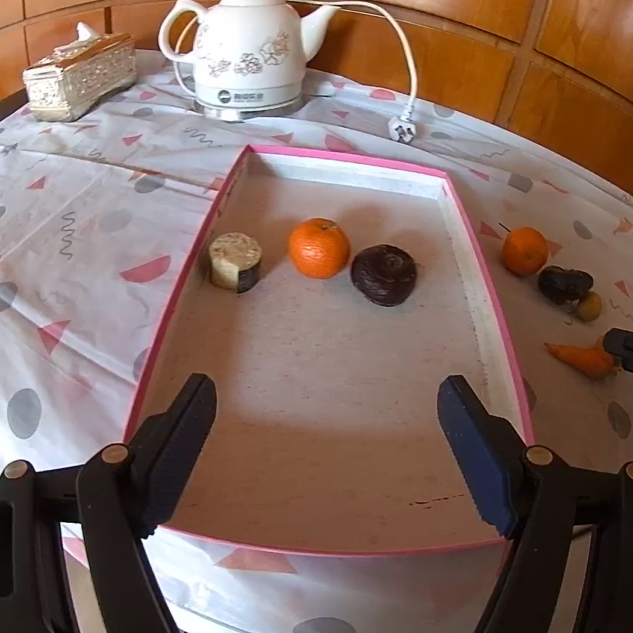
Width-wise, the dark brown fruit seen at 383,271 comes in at 41 mm.
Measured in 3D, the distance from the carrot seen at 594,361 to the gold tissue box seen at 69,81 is 681 mm.
